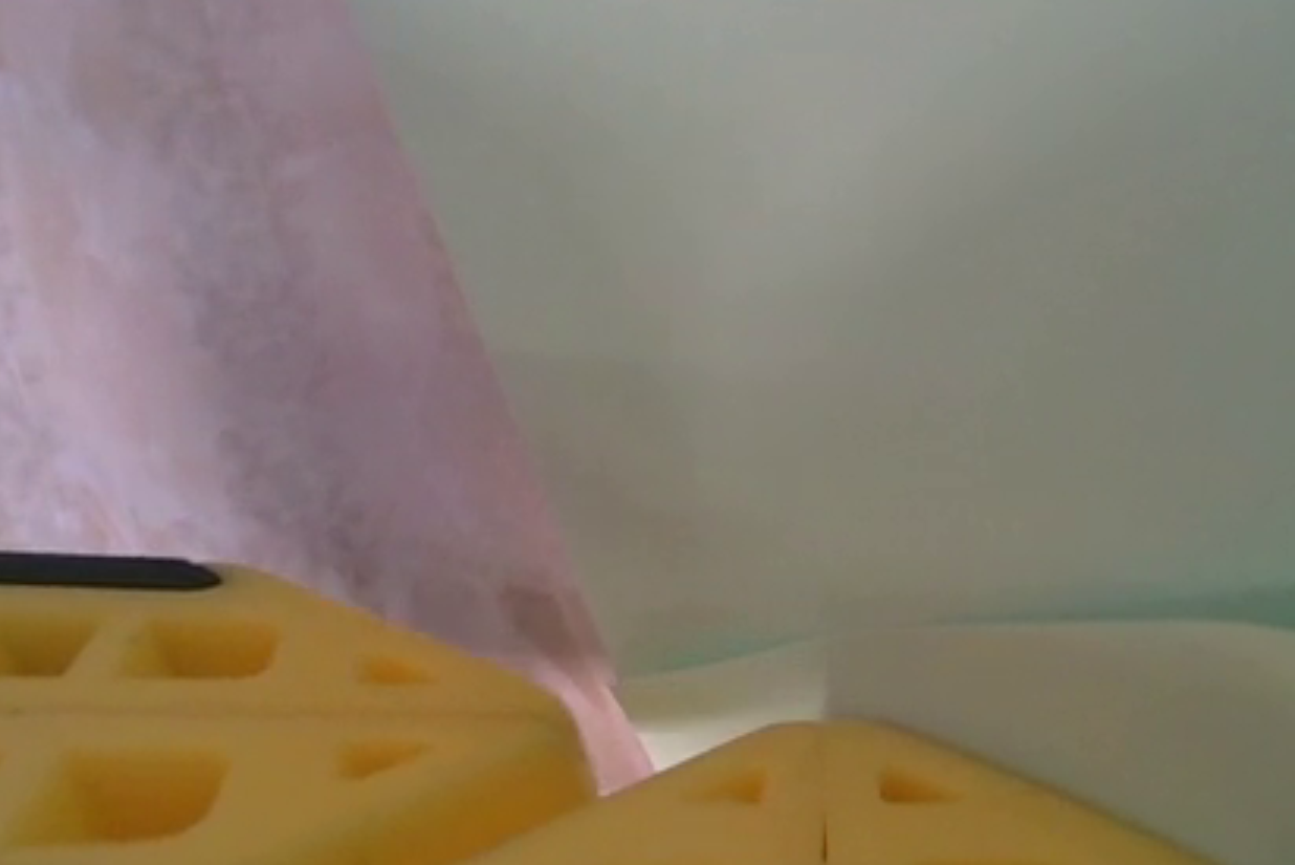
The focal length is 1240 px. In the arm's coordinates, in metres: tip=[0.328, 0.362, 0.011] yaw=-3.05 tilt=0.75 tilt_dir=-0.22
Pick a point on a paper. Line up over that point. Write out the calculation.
Paper: pixel (1073, 86)
Spot straight below the gripper: (840, 781)
Offset right in the picture ~ 0.019 m
Offset up in the picture ~ 0.053 m
Picture right, in the arm's axes = (cos(yaw), sin(yaw)) = (cos(-3.05), sin(-3.05)) = (-0.996, -0.091)
Picture up, in the arm's axes = (-sin(yaw), cos(yaw)) = (0.091, -0.996)
Move = offset right * picture right + offset up * picture up = 0.019 * (-0.996, -0.091) + 0.053 * (0.091, -0.996) = (-0.014, -0.055) m
Goal = tip + move = (0.328, 0.362) + (-0.014, -0.055) = (0.314, 0.307) m
Distance to move = sqrt((-0.014)**2 + (-0.055)**2) = 0.057 m
Lined up before moving (within 0.02 m)? 0.057 >= 0.02, so no
